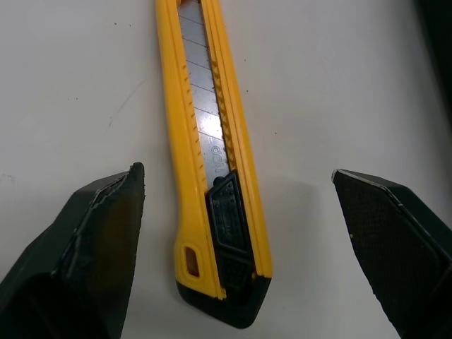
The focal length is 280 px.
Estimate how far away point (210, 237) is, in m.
0.096
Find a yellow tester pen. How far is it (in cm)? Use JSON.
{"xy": [222, 251], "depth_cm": 9.5}
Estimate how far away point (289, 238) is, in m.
0.106
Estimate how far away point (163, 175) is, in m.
0.108
